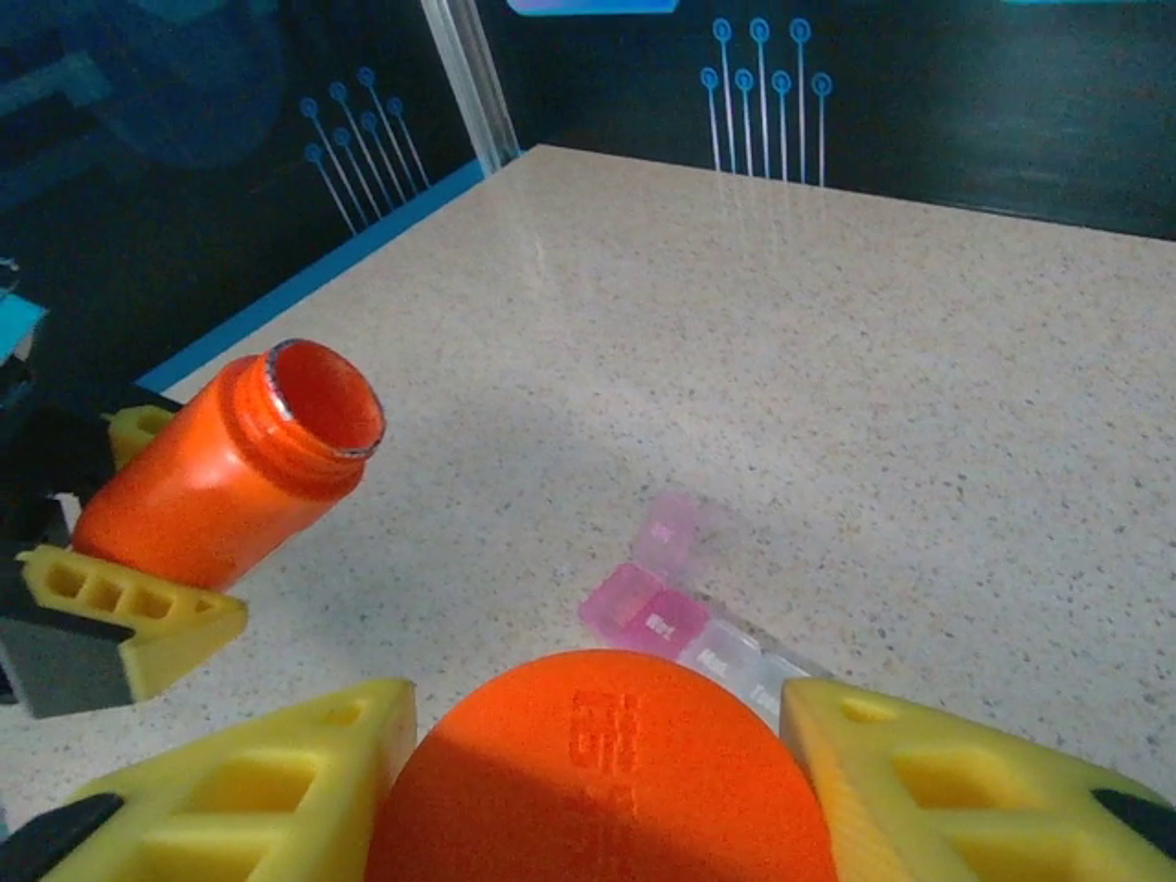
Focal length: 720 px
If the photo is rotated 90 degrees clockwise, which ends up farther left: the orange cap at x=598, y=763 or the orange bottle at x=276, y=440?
the orange cap

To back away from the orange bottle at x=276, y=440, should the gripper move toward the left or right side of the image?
right

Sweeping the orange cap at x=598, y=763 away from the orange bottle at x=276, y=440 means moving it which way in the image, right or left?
right

